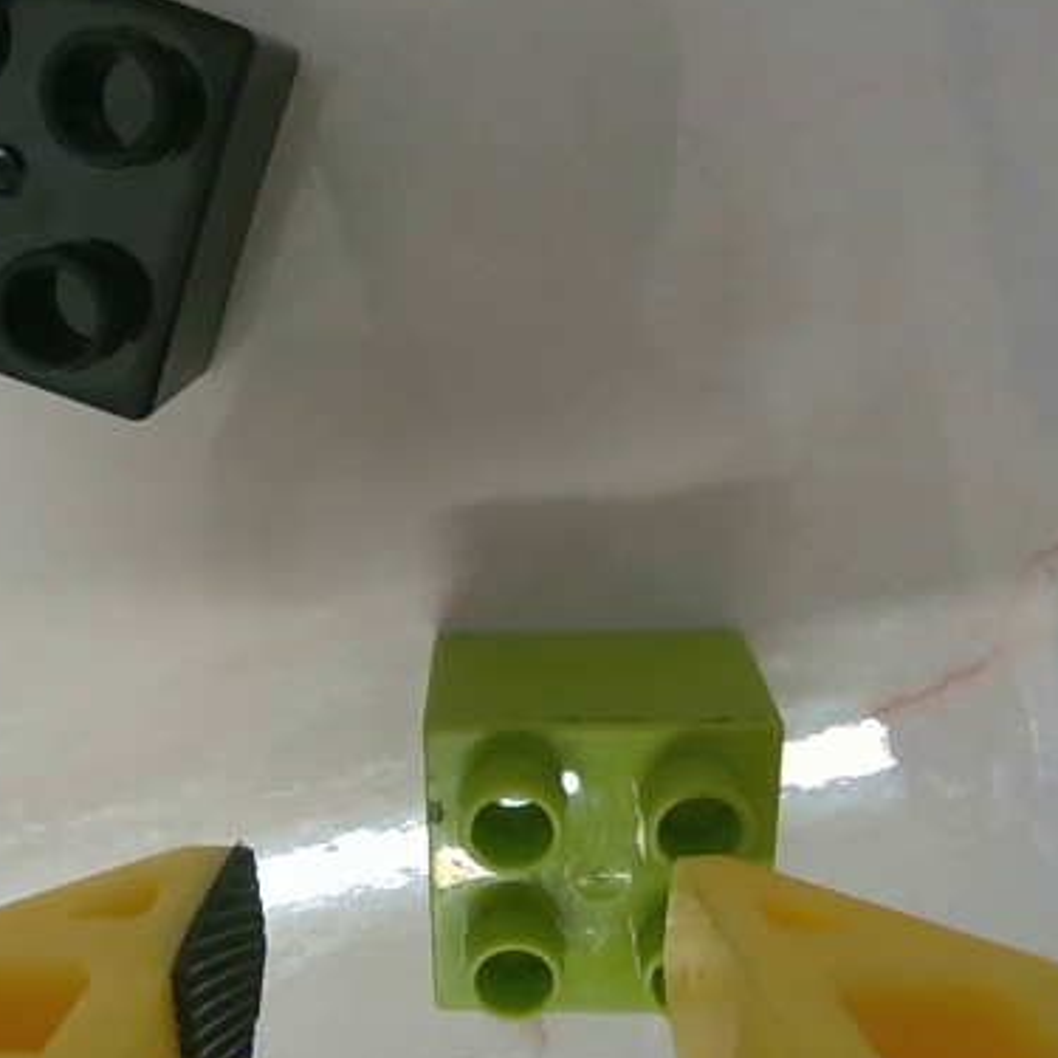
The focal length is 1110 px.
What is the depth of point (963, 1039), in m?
0.071
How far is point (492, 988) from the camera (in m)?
0.101
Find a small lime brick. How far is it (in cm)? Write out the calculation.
Location: (599, 859)
Edge pixels: (603, 633), (603, 1011)
Apparent span = 1011 - 633 = 378 px
True span ~ 3.6 cm
Depth = focal length * true span / apparent span = 1110 * 3.6 / 378 = 10.6 cm
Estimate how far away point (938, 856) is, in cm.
12.0
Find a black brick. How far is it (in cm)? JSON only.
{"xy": [26, 150], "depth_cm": 8.3}
